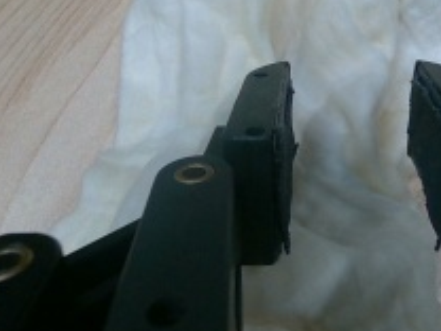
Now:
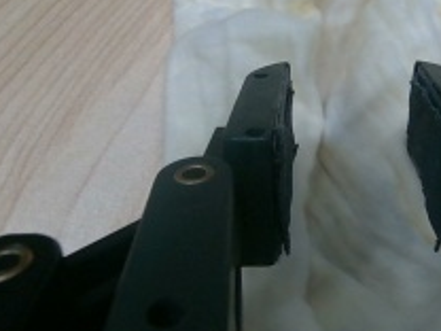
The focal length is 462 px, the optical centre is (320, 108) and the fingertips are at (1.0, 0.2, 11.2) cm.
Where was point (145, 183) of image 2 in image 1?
[102, 140]
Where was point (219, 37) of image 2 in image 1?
out of view
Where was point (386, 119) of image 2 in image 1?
[338, 73]
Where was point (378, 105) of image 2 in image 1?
[329, 58]
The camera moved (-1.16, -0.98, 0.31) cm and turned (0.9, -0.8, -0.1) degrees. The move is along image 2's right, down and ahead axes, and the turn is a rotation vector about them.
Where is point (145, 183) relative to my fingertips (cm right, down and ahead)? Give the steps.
Match in image 1: (102, 140)
Lens distortion: small
Without the rotation = (102, 140) rotated by (-0.9, 0.8, 0.1) degrees = (110, 147)
Parallax in y = 147 - 183 = -36 px
Pixels from centre = 147 - 108 = 39 px
Depth = (focal length · move down - pixels from centre · move ahead) / parallax = (462 · (-0.98) - 39 · 0.31) / (-36) = (-452.76 - 12.09) / (-36) = -464.85 / (-36) = 12.9 cm
Right of the camera = (x - centre x) · depth / focal length = (145 - 320) · 12.9 / 462 = -4.9 cm
Down from the camera = (y - centre y) · depth / focal length = (183 - 108) · 12.9 / 462 = 2.1 cm
From the fingertips = (right, down, depth) - fingertips = (-4.9, 2.1, 12.9) - (1.0, 0.2, 11.2) = (-5.9, 1.9, 1.7) cm
Between the fingers? no
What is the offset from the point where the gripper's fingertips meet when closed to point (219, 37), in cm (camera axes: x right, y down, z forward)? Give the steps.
Match in image 1: out of view, so can't triangulate
Estimated depth ≈ 13.2 cm
Right of the camera = (x - centre x) · depth / focal length = (219 - 320) · 13.2 / 462 = -2.9 cm
Down from the camera = (y - centre y) · depth / focal length = (37 - 108) · 13.2 / 462 = -2.0 cm
From the fingertips = (right, down, depth) - fingertips = (-2.9, -2.0, 13.2) - (1.0, 0.2, 11.2) = (-3.9, -2.2, 2.0) cm
Between the fingers? no
